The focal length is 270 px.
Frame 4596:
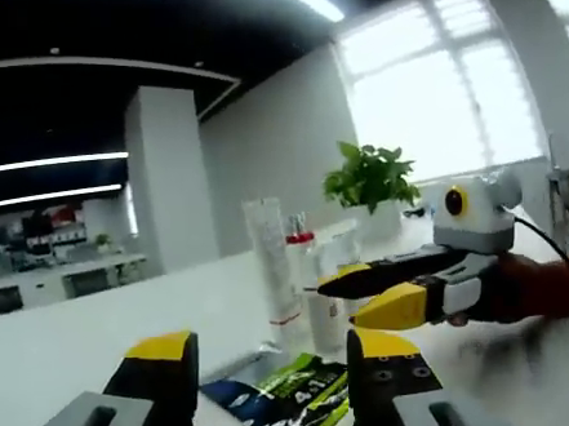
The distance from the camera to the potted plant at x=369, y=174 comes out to 95 centimetres.
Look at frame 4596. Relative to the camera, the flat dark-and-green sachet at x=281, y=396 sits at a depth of 21 centimetres.
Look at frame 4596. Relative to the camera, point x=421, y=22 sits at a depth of 184 centimetres.
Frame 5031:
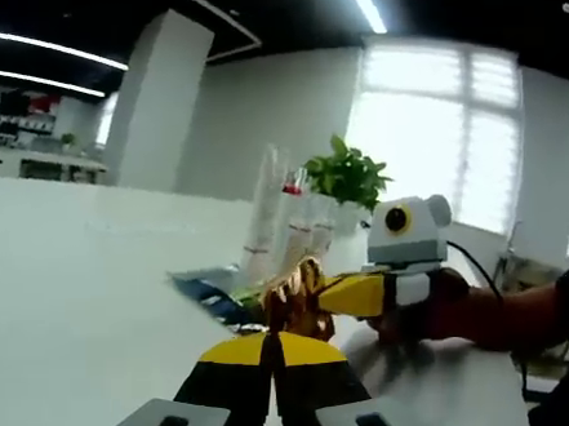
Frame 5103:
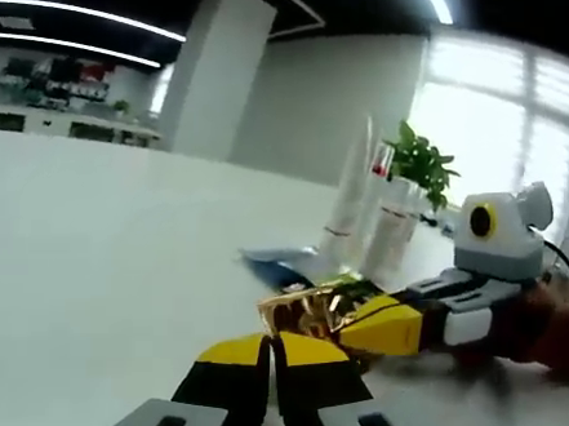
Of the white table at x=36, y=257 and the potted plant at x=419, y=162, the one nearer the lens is the white table.
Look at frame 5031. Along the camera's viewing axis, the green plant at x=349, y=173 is 105 centimetres out.
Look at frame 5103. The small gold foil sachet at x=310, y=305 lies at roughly 15 centimetres from the camera.
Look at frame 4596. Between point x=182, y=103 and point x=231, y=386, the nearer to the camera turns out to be point x=231, y=386.
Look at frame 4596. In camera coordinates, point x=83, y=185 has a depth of 450 centimetres.
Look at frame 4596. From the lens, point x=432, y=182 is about 210 centimetres away.
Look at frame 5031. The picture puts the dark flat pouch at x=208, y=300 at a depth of 26 centimetres.
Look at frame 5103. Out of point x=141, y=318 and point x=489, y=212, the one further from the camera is point x=489, y=212.
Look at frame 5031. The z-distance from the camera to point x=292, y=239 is 34 centimetres.
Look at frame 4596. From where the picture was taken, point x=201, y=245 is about 280 centimetres away.
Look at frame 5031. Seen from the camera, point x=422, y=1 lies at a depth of 172 centimetres.
